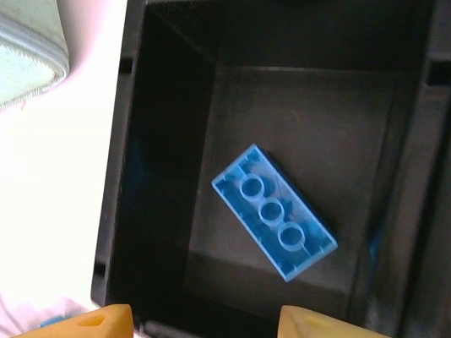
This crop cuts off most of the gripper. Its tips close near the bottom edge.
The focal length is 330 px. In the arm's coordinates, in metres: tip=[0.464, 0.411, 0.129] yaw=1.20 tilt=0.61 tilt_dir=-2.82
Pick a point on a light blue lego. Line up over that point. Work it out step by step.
Light blue lego: pixel (274, 211)
Spot straight below the gripper: (271, 268)
Offset right in the picture ≈ 0.000 m
Offset up in the picture ≈ 0.029 m
Picture right, in the arm's axes = (cos(yaw), sin(yaw)) = (cos(1.20), sin(1.20)) = (0.362, 0.932)
Picture up, in the arm's axes = (-sin(yaw), cos(yaw)) = (-0.932, 0.362)
Move = offset right × picture right + offset up × picture up = 0.000 × (0.362, 0.932) + 0.029 × (-0.932, 0.362) = (-0.027, 0.010) m
New position = tip + move = (0.464, 0.411) + (-0.027, 0.010) = (0.437, 0.421) m
Length of the move = √((-0.027)² + 0.010²) = 0.029 m
Lined up before moving (within 0.02 m)? 0.029 ≥ 0.02, so no
